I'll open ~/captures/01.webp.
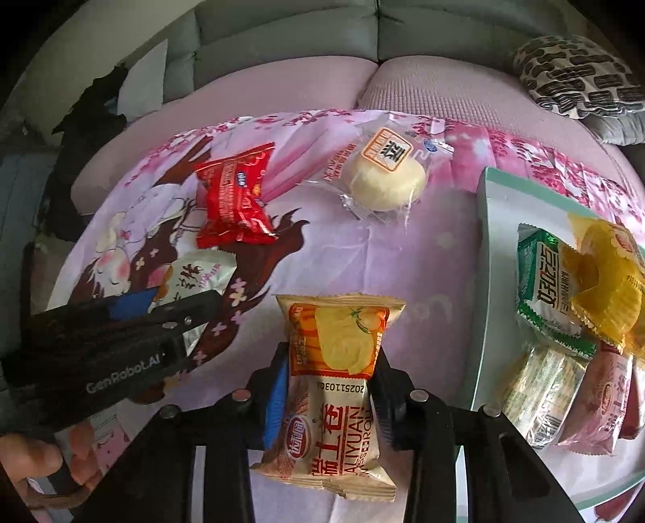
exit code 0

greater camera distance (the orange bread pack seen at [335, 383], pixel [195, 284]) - pixel [195, 284]
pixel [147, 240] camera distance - 21cm
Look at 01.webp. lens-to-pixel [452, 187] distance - 18cm
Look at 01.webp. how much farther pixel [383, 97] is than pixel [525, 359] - 24cm
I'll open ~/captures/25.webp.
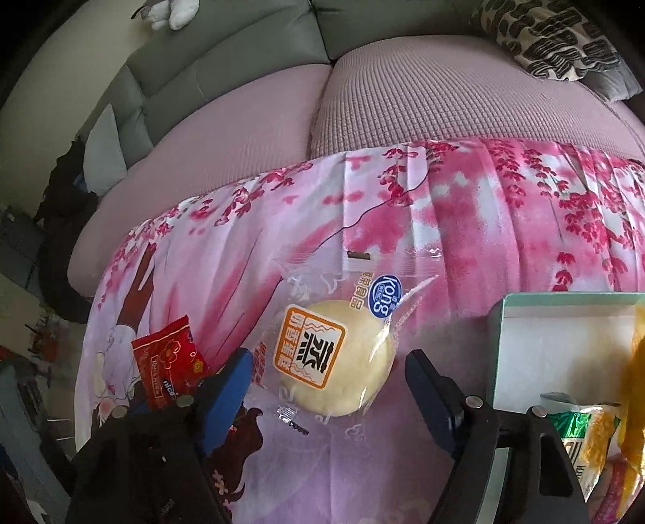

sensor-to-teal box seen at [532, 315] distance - 10cm
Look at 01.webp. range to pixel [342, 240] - 17cm
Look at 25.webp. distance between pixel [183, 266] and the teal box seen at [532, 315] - 28cm
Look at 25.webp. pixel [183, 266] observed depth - 22cm
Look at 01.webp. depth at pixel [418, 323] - 13cm
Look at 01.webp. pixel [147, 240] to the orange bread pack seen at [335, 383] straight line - 24cm
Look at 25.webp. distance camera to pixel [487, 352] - 11cm
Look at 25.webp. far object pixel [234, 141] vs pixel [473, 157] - pixel [234, 141]
